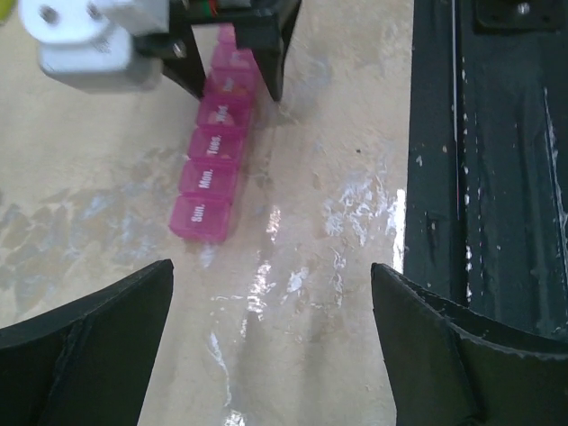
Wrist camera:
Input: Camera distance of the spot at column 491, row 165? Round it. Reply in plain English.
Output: The distance from the camera to the spot at column 491, row 165 is 10 inches.
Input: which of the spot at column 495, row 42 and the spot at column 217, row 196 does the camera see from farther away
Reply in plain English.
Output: Comparing the spot at column 217, row 196 and the spot at column 495, row 42, the more distant object is the spot at column 495, row 42.
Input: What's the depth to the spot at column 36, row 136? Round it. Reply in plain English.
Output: The camera depth at the spot at column 36, row 136 is 12 inches.
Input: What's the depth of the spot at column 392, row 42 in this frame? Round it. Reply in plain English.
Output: Relative to the camera, the spot at column 392, row 42 sits at a depth of 12 inches.
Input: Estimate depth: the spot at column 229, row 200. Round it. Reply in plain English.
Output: The range from the camera to the spot at column 229, row 200 is 10 inches.
